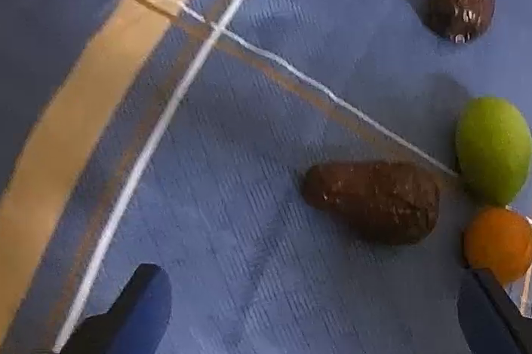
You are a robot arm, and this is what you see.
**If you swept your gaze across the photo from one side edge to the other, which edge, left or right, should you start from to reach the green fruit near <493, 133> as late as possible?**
Left.

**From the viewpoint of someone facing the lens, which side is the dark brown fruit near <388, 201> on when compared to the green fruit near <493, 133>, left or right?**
Right.

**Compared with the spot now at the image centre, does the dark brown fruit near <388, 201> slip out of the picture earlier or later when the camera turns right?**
Later.

